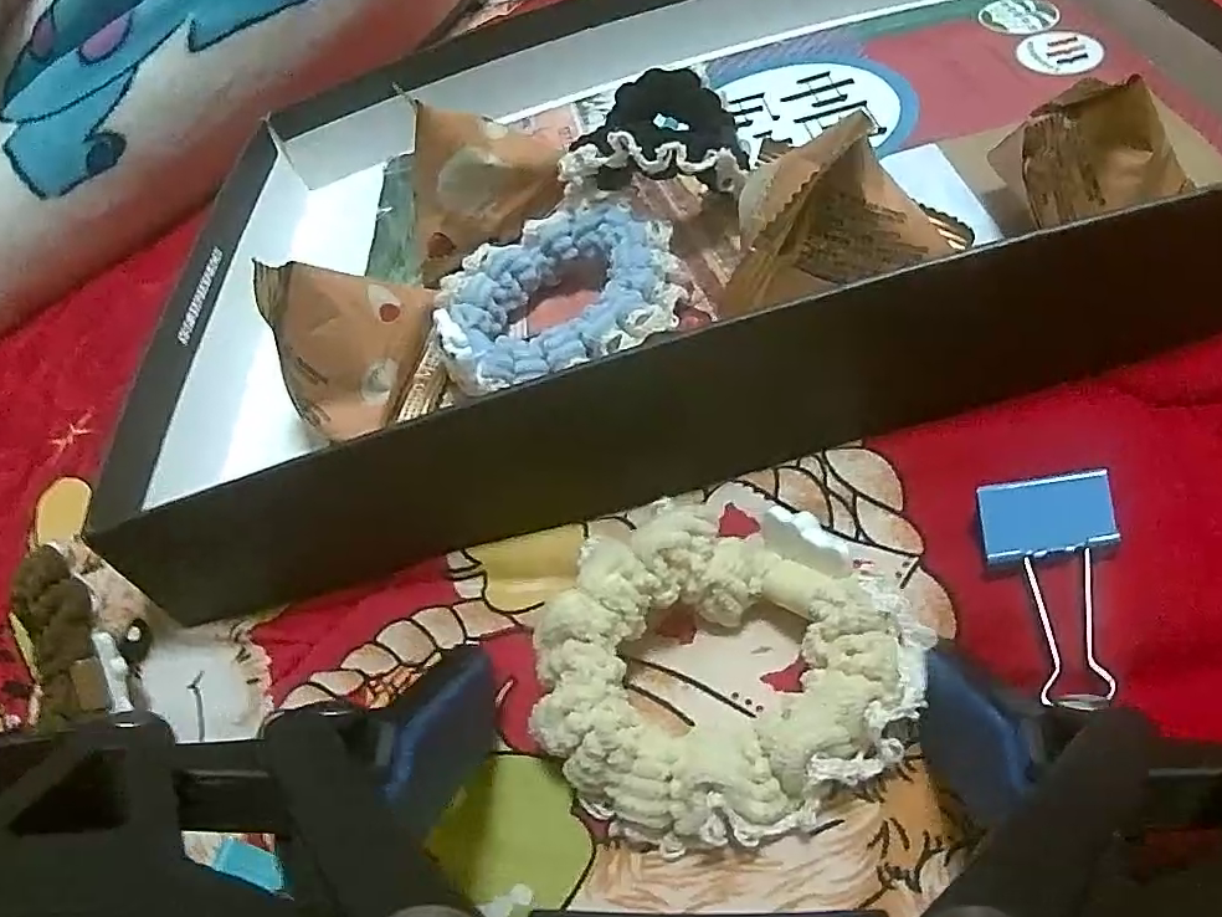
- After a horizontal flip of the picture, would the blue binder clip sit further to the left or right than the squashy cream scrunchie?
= left
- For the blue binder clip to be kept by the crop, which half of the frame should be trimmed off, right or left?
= left
